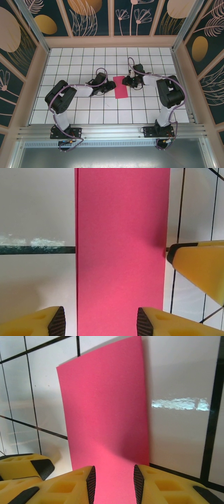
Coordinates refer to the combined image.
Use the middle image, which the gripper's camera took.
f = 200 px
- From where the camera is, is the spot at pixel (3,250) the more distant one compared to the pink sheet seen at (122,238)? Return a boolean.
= False
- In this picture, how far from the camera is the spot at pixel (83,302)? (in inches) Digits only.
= 4.7
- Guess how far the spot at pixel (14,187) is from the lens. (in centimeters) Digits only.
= 8.2
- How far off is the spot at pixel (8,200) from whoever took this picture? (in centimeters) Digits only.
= 8.1
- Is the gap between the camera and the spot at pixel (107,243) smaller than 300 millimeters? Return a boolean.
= True
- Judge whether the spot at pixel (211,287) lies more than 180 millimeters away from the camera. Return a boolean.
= False
